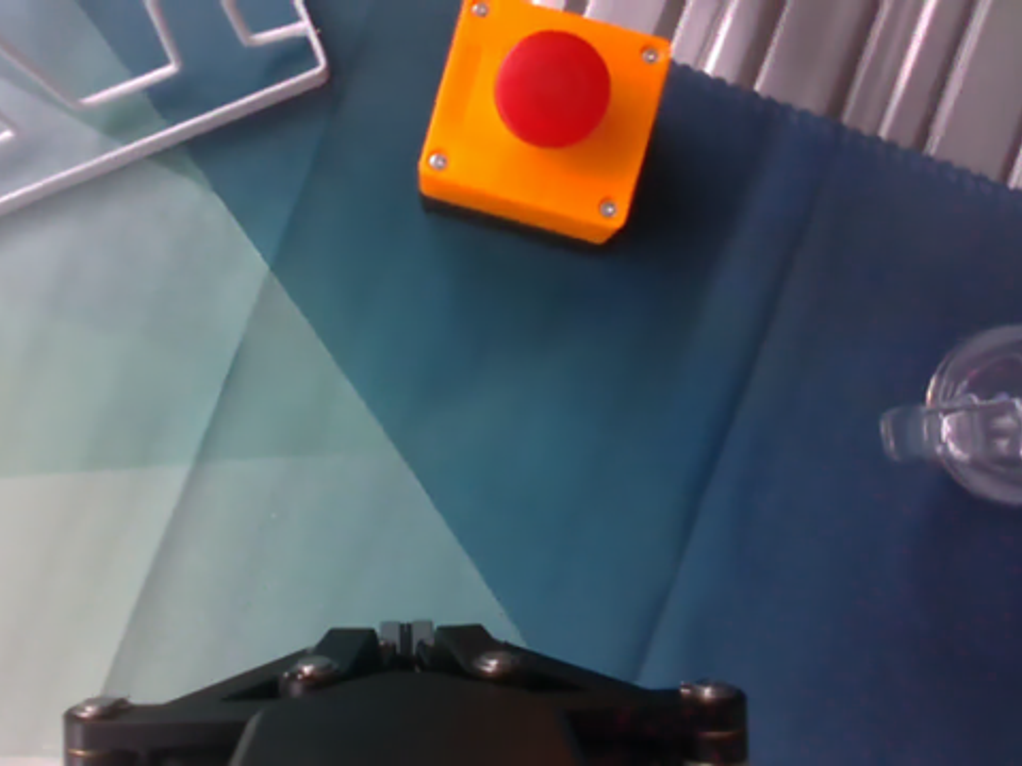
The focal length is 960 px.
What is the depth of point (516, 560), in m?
0.409
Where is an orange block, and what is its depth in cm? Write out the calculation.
Pixel: (524, 103)
Edge pixels: (441, 89), (646, 145)
Size in the image = sqrt((646 - 441)^2 + (145 - 89)^2) = 213 px
Actual size ≈ 7.8 cm
Depth = focal length * actual size / size in the image = 960 * 7.8 / 213 = 35.2 cm
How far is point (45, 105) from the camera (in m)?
0.416
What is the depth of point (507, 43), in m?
0.353
